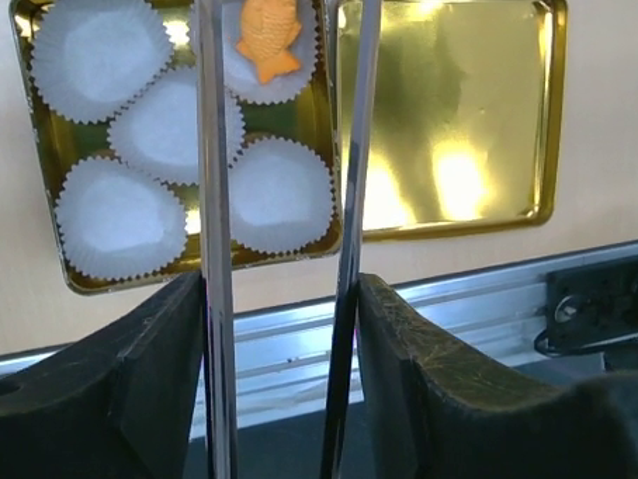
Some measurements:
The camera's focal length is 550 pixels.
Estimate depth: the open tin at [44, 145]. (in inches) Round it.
12

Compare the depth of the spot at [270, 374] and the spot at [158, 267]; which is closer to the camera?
spot at [158, 267]

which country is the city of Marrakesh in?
Morocco.

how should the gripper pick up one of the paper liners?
Pinch it lightly by its pleated edge so it doesn't crush or tear.

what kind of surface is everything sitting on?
A pale, flat tabletop.

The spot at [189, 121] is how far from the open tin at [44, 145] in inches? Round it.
3

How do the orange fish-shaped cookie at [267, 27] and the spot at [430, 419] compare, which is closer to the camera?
spot at [430, 419]

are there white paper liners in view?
Yes, several of them.

